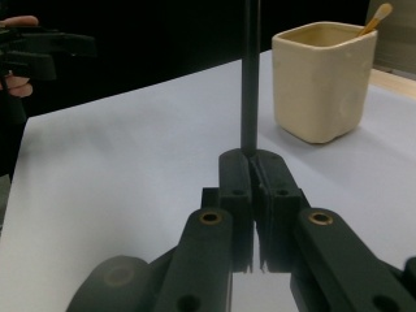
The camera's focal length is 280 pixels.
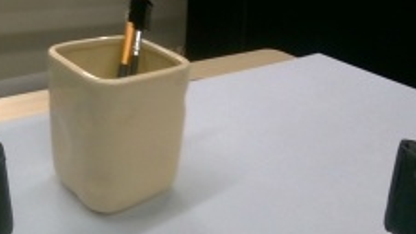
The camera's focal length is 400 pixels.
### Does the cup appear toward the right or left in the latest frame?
left

